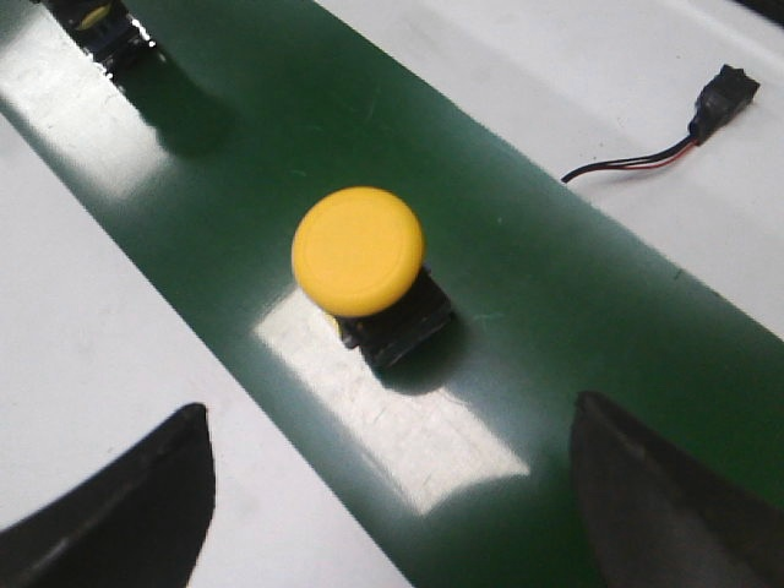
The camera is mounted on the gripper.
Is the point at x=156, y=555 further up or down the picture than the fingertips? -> down
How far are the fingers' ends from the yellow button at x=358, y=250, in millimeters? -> 69
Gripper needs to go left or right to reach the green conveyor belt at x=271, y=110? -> left
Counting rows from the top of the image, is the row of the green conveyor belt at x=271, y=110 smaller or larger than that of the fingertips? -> smaller
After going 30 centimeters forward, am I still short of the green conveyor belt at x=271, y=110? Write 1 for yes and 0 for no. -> 0
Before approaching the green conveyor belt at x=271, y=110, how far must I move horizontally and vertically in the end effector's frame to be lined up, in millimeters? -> 58 left, 46 up
